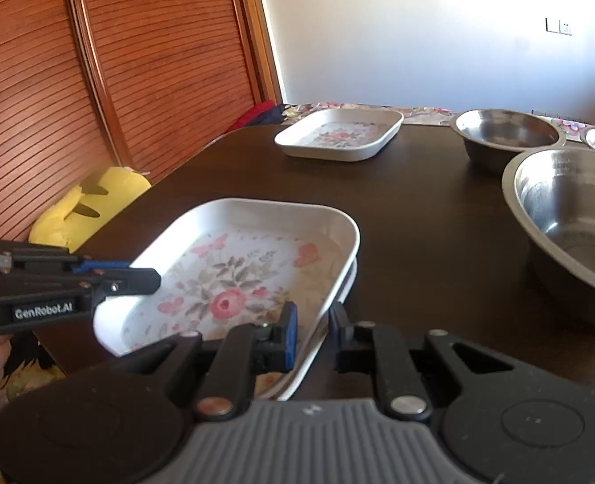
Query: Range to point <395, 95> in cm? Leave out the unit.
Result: 193
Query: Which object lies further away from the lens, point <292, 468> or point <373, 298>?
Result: point <373, 298>
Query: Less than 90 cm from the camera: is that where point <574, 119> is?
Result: no
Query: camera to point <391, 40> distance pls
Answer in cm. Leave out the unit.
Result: 171
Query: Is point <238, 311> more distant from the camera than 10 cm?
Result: yes
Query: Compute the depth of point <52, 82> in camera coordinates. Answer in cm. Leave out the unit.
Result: 60
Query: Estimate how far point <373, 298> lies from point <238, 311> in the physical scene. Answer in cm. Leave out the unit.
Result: 8
